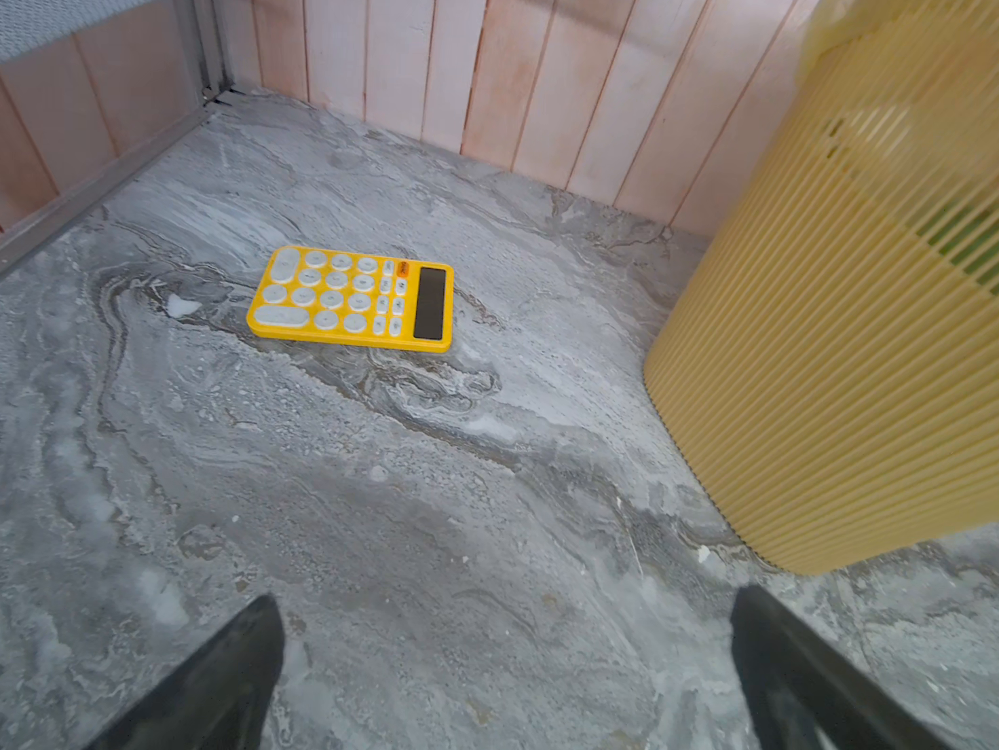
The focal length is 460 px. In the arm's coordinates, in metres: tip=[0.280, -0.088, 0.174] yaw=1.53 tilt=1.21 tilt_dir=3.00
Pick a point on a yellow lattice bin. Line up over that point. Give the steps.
Yellow lattice bin: pixel (907, 371)
Spot straight below the gripper: (422, 708)
Error right in the picture: about 0.181 m
Error up in the picture: about 0.100 m
Picture right, in the arm's axes = (cos(yaw), sin(yaw)) = (cos(1.53), sin(1.53)) = (0.041, 0.999)
Picture up, in the arm's axes = (-sin(yaw), cos(yaw)) = (-0.999, 0.041)
Move = error right * picture right + error up * picture up = 0.181 * (0.041, 0.999) + 0.100 * (-0.999, 0.041) = (-0.092, 0.185) m
New position = tip + move = (0.280, -0.088) + (-0.092, 0.185) = (0.188, 0.097) m
Distance to move = sqrt((-0.092)^2 + 0.185^2) = 0.207 m
Lined up to begin with (within 0.02 m)? 0.207 >= 0.02, so no
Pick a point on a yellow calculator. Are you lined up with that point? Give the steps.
Yellow calculator: pixel (346, 298)
Spot straight below the gripper: (422, 708)
Error right in the picture: about -0.085 m
Error up in the picture: about 0.224 m
Picture right, in the arm's axes = (cos(yaw), sin(yaw)) = (cos(1.53), sin(1.53)) = (0.041, 0.999)
Picture up, in the arm's axes = (-sin(yaw), cos(yaw)) = (-0.999, 0.041)
Move = error right * picture right + error up * picture up = -0.085 * (0.041, 0.999) + 0.224 * (-0.999, 0.041) = (-0.227, -0.076) m
New position = tip + move = (0.280, -0.088) + (-0.227, -0.076) = (0.053, -0.164) m
Distance to move = sqrt((-0.227)^2 + (-0.076)^2) = 0.239 m
Lined up (within 0.02 m)? 0.239 >= 0.02, so no
